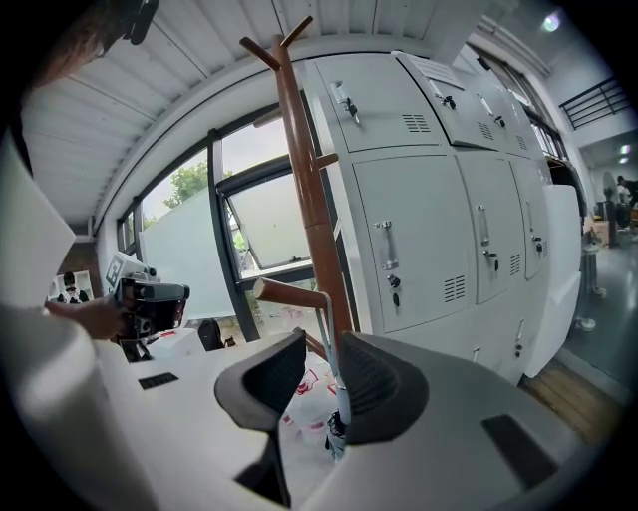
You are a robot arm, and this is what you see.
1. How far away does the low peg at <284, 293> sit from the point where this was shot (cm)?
12.0
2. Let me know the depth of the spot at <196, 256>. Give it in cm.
122.6
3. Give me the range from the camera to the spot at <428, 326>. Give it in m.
0.338
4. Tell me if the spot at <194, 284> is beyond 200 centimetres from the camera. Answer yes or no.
no
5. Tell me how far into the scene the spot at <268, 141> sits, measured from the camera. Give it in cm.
115.7
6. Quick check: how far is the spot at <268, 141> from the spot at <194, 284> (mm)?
1579
